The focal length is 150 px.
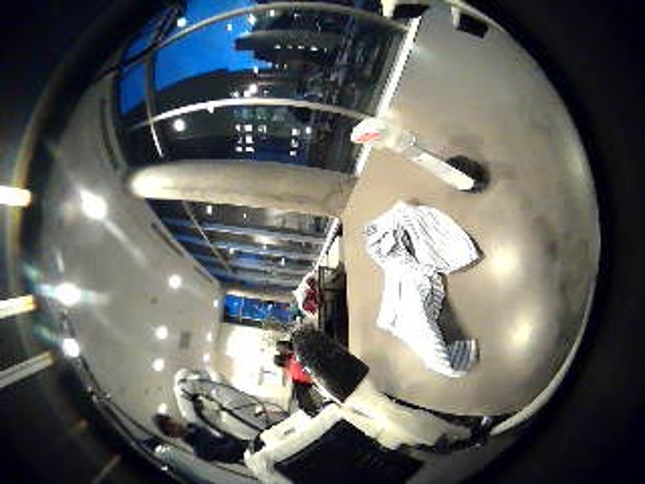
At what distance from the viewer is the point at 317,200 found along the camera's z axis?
1.821 m

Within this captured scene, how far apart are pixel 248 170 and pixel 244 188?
0.219 m

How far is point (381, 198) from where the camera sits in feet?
1.814

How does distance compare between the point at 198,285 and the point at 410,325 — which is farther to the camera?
the point at 198,285

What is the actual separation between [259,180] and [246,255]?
4056 millimetres

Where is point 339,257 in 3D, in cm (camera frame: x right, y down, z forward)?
(24.5, 26.5, 216.1)

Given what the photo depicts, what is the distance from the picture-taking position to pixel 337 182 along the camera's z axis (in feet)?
5.858

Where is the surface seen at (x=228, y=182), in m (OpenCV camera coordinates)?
(-1.103, -0.661, 1.563)

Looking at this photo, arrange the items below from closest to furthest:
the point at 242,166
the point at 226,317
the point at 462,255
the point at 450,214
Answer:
1. the point at 462,255
2. the point at 450,214
3. the point at 242,166
4. the point at 226,317

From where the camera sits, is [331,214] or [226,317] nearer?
[331,214]

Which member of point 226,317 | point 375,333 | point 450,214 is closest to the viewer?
point 450,214

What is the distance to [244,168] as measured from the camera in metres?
1.583

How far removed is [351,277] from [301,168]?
1.518m

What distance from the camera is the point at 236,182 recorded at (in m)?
1.582

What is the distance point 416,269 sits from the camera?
0.293m

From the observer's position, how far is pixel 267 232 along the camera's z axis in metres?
3.577

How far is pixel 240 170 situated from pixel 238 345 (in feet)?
21.414

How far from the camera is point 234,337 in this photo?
5029 mm

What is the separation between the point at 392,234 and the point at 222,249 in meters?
5.445

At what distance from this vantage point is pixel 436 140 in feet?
0.918

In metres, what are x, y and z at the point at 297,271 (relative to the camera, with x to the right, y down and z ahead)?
(-0.878, 1.145, 5.240)

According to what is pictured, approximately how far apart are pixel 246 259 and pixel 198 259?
76.72 inches

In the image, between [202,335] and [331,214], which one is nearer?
[331,214]
